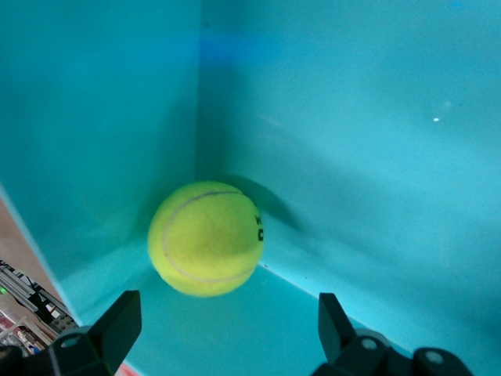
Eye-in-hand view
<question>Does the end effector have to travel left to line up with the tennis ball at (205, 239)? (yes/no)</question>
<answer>Yes.</answer>
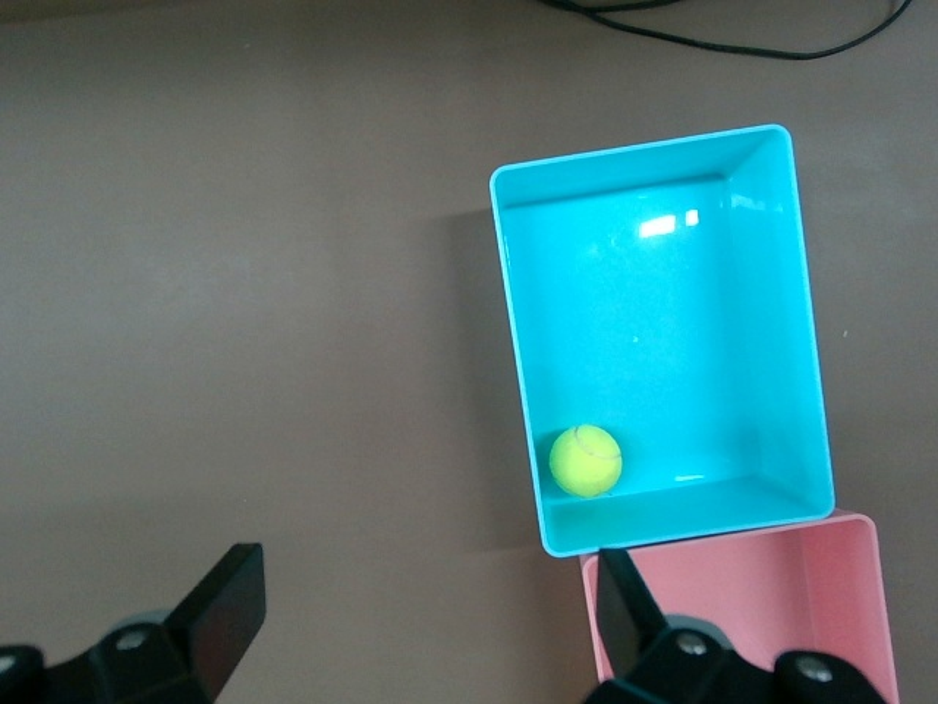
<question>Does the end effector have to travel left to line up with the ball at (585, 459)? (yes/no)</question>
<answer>No.</answer>
